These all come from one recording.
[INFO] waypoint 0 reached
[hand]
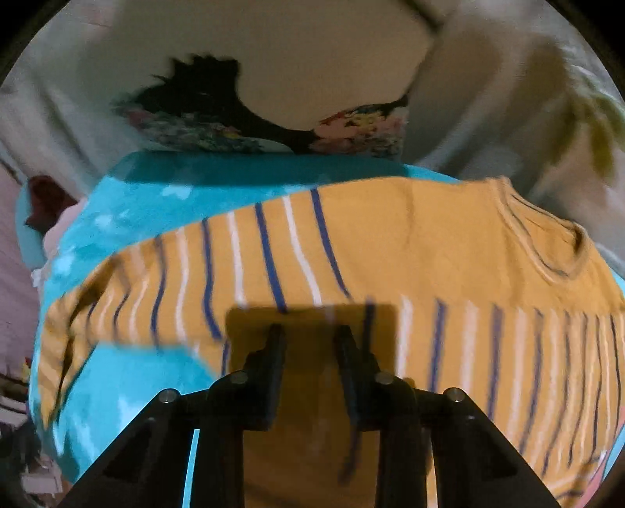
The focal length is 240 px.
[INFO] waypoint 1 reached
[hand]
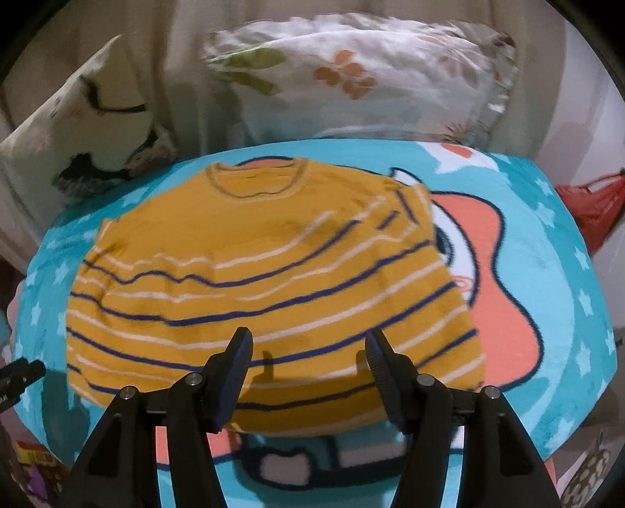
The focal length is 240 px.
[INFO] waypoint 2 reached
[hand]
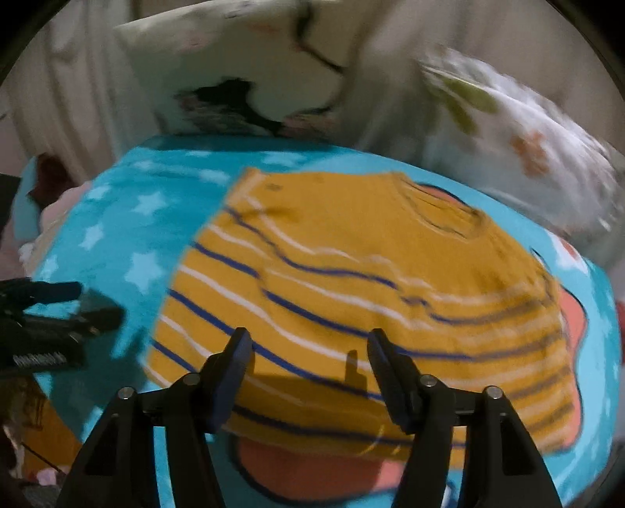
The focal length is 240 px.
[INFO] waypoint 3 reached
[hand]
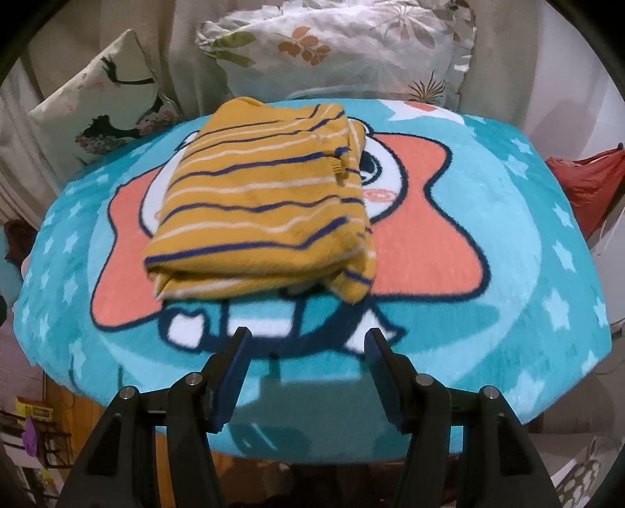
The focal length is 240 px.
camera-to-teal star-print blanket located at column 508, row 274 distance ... 17.8 cm
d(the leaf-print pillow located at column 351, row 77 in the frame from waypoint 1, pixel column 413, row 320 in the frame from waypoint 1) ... 30.2 cm
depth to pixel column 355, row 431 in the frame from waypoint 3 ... 13.7 cm
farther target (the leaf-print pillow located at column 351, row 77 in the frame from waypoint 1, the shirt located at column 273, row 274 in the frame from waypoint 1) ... the leaf-print pillow
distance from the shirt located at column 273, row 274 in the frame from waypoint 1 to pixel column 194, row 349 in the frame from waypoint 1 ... 9.0 cm
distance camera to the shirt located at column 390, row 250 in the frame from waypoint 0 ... 14.3 cm
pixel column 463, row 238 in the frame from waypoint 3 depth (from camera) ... 20.2 cm
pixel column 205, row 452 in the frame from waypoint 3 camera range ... 4.6 cm
